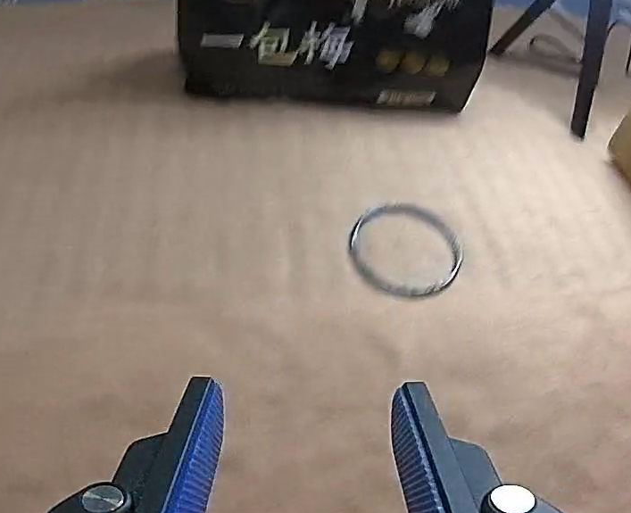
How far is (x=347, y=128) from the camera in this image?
0.408 metres

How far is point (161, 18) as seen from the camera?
1.599 feet

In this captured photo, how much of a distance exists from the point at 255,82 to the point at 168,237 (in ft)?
0.501

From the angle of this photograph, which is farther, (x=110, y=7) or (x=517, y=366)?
(x=110, y=7)

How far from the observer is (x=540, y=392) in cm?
28.5

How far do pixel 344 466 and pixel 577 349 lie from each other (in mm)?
161

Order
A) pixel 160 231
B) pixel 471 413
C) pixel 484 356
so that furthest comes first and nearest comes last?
pixel 160 231 → pixel 484 356 → pixel 471 413

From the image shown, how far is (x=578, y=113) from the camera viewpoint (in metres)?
0.450

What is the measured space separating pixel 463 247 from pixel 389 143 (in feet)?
0.347

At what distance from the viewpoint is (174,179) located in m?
0.354

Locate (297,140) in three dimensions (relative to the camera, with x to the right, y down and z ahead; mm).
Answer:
(-13, -84, 393)

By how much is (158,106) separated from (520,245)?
0.936 feet

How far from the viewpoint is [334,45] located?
39.1 cm

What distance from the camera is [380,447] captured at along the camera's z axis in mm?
258

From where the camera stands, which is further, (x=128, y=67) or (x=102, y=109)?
(x=128, y=67)

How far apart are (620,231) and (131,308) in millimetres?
348

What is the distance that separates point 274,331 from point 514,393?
0.449 ft

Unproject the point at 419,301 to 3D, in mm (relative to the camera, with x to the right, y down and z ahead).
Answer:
(61, 26, 316)

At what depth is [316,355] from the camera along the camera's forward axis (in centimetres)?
28.7

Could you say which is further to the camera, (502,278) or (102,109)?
(102,109)

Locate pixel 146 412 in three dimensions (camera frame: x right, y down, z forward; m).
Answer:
(-0.083, 0.077, 0.254)

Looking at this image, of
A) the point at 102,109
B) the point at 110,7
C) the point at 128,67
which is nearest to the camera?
the point at 102,109

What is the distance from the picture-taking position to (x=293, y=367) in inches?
11.03
